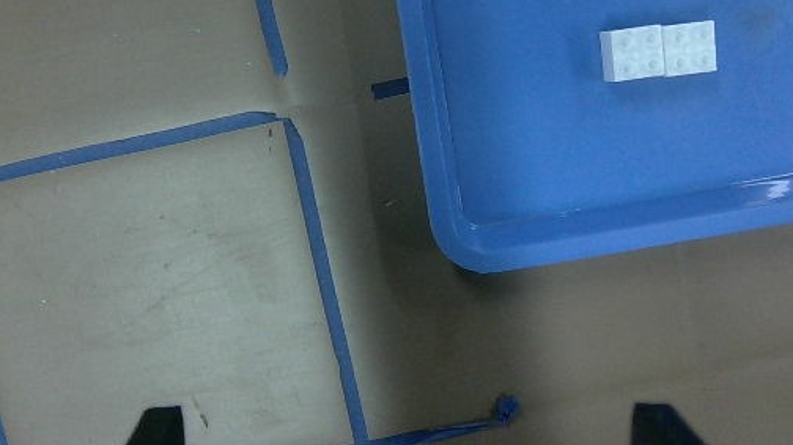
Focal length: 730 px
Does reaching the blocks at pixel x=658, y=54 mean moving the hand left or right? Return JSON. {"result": "right"}
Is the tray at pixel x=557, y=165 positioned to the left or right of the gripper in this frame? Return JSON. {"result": "right"}
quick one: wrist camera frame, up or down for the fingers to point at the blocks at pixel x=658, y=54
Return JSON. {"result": "up"}
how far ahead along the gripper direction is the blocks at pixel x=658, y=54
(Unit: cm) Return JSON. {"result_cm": 31.2}
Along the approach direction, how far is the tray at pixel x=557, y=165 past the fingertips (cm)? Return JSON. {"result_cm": 33.0}
